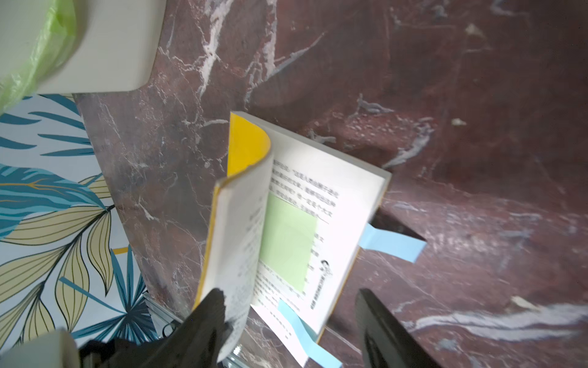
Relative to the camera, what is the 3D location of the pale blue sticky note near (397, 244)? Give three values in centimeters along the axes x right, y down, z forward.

(7.7, 4.3, 14.7)

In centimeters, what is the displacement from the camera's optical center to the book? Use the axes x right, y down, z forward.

(0.7, 1.3, 16.7)

